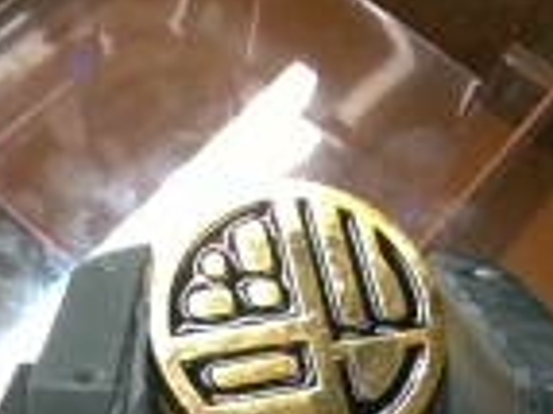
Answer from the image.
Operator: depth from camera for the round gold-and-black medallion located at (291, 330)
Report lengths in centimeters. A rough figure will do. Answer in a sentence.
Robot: The round gold-and-black medallion located at (291, 330) sits about 8cm away.
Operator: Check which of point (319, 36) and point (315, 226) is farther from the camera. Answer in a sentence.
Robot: I'd go with point (319, 36).
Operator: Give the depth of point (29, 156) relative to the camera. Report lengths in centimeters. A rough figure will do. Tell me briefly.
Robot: 20cm.
